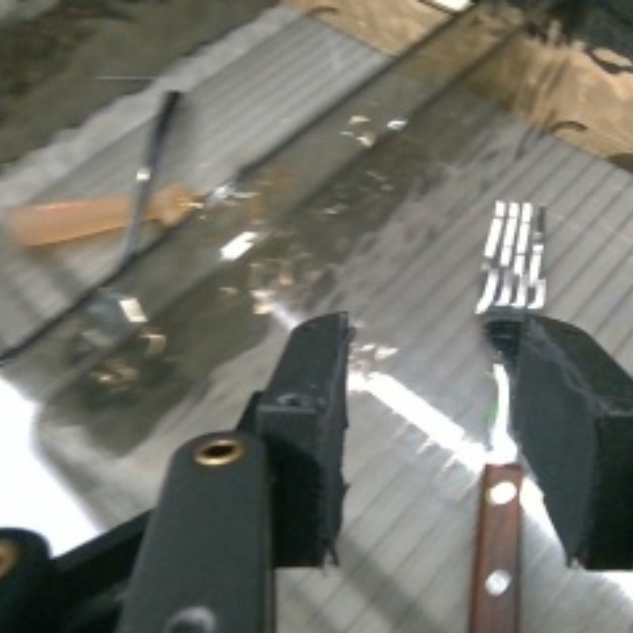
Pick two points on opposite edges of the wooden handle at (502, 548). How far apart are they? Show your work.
True span: about 1.3 cm
Opposite edges: (475, 548), (517, 549)
Span in pixels = sqrt((517 - 475)^2 + (549 - 548)^2) = 42 px
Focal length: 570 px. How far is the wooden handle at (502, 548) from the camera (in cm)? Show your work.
Distance = focal length * true span / span in pixels = 570 * 1.3 / 42 = 17.6 cm
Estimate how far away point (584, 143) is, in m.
0.275
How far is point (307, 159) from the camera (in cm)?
18.8
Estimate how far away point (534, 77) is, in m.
0.246
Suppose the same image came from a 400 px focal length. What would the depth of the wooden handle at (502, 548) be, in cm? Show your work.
Distance = focal length * true span / span in pixels = 400 * 1.3 / 42 = 12.4 cm
